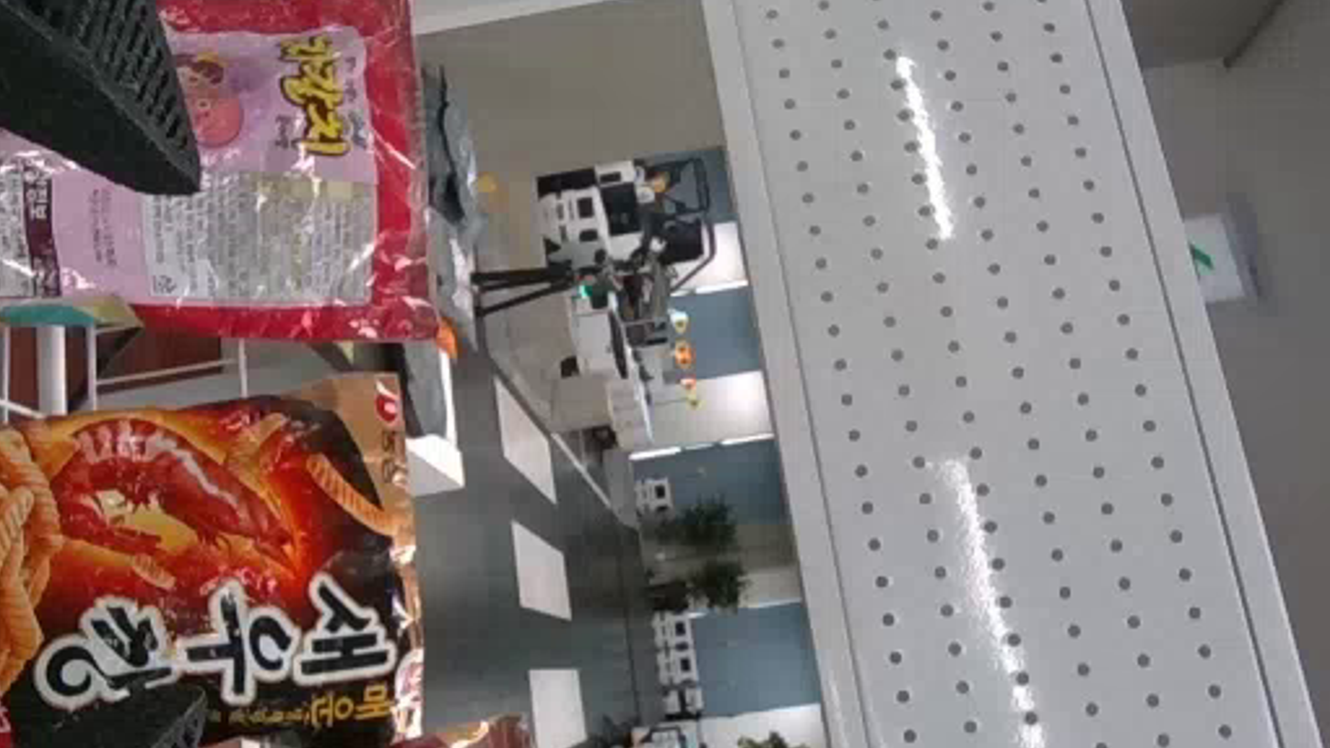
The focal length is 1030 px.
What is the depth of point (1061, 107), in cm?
46.4
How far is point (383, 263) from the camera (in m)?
0.461
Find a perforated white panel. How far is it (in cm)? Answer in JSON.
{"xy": [1009, 471], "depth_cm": 42.5}
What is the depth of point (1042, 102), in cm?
46.5
